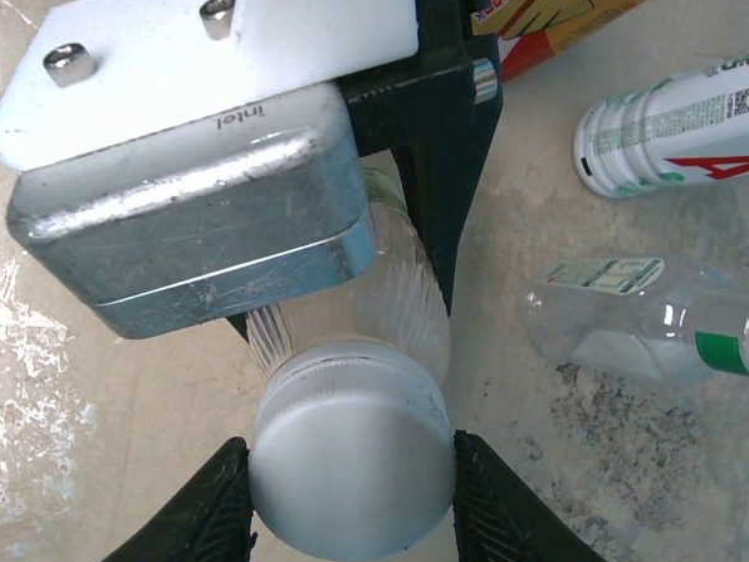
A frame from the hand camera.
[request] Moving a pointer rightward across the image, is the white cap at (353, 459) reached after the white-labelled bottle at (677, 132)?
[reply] No
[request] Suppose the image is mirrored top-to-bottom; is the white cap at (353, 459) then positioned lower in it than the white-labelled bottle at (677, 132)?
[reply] No
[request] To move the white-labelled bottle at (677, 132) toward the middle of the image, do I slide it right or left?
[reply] Left
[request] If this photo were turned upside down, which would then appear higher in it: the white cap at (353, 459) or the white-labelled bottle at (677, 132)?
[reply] The white cap
